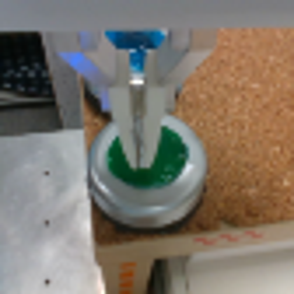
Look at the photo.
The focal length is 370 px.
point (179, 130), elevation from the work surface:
3.6 cm.
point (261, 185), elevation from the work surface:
0.0 cm.
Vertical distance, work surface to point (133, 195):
3.5 cm.
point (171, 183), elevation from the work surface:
3.7 cm.
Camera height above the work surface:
21.2 cm.
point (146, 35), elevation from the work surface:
4.6 cm.
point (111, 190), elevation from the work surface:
3.5 cm.
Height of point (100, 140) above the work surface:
3.5 cm.
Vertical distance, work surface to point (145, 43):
4.6 cm.
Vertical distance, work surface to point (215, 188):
0.0 cm.
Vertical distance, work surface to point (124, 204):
3.2 cm.
